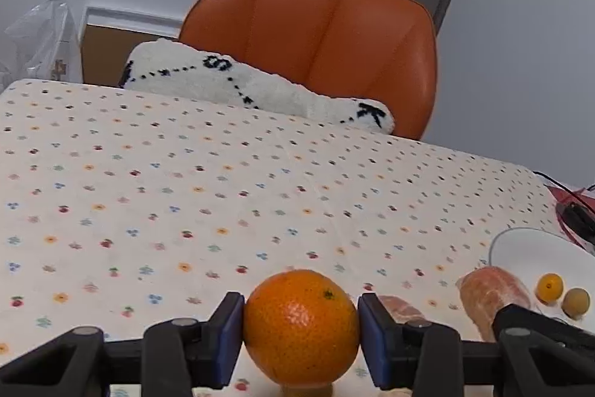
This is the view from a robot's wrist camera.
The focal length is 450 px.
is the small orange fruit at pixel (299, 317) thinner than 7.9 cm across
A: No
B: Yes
B
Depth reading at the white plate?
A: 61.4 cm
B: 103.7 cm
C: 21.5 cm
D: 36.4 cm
D
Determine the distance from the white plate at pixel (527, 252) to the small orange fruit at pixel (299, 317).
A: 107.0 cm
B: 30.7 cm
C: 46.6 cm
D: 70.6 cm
B
